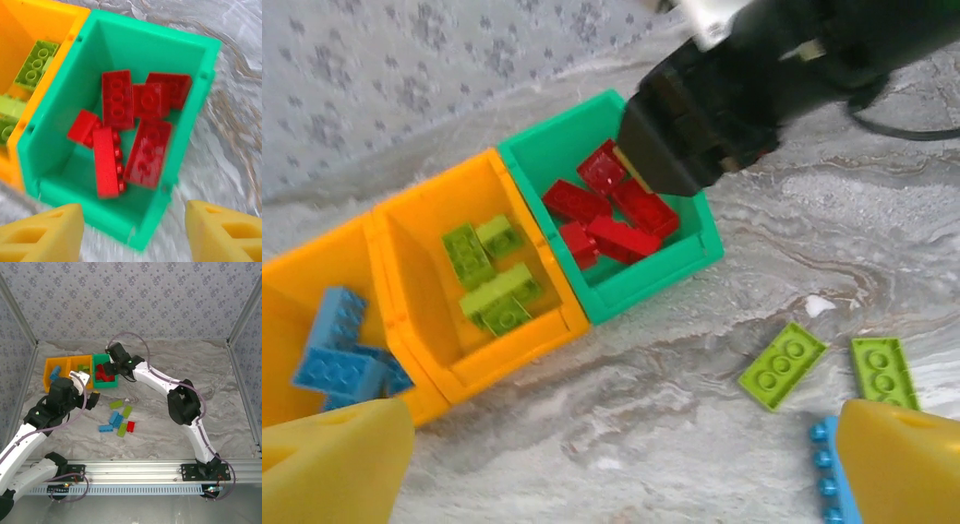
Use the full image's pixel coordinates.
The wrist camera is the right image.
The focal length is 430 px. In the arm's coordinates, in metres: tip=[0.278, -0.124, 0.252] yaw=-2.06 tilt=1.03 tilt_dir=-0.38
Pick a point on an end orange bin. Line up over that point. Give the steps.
End orange bin: at (284, 311)
Going straight down, the gripper lands at: (684, 499)
Gap right in the image ≈ -0.329 m
Gap up in the image ≈ 0.141 m
Image right, in the arm's axes = (cos(yaw), sin(yaw)) = (cos(-2.06), sin(-2.06)) = (-0.470, -0.883)
Image up, in the arm's axes = (-sin(yaw), cos(yaw)) = (0.883, -0.470)
Move = gap right × image right + gap up × image up = -0.329 × (-0.470, -0.883) + 0.141 × (0.883, -0.470) = (0.279, 0.224) m
Target = tip + move = (0.278, -0.124) + (0.279, 0.224) = (0.557, 0.100) m
Length of the move = √(0.279² + 0.224²) = 0.358 m
Lined up already (within 0.02 m)? 0.358 ≥ 0.02, so no
